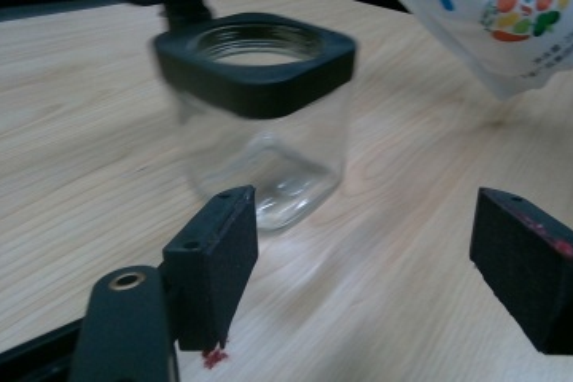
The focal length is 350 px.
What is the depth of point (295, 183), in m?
0.205
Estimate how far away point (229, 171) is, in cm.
20.7
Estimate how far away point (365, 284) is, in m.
0.156
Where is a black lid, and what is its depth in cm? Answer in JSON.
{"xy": [261, 91], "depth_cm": 12.1}
